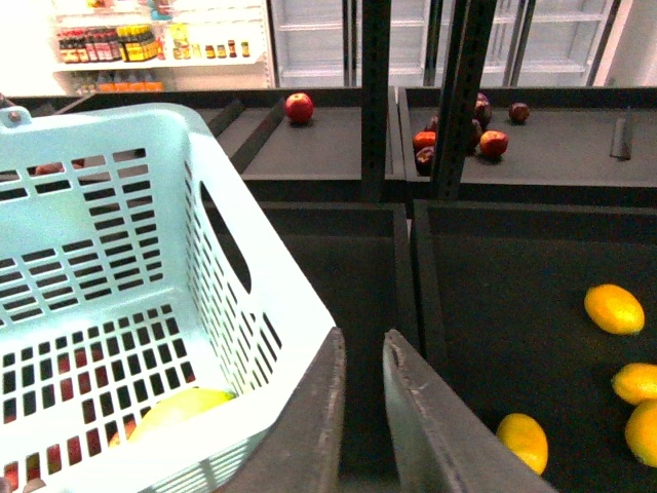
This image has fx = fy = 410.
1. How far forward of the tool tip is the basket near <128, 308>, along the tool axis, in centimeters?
23.9 cm
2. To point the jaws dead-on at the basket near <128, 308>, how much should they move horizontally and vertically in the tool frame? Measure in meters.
0.204 m left, 0.177 m down
